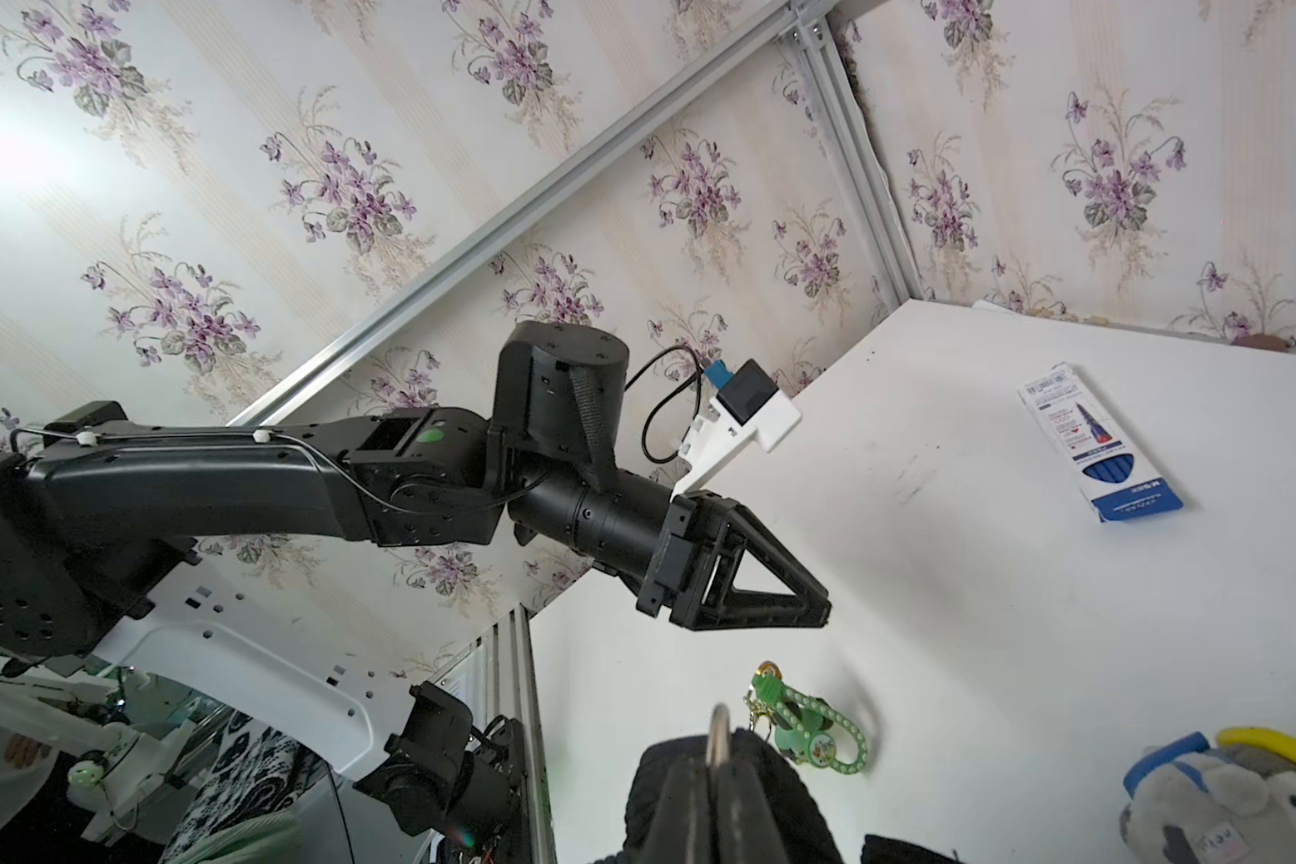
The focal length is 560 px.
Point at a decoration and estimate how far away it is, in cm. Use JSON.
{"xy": [809, 732], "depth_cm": 37.7}
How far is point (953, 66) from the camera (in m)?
0.588
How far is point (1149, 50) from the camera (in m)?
0.433
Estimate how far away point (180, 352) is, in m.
0.594
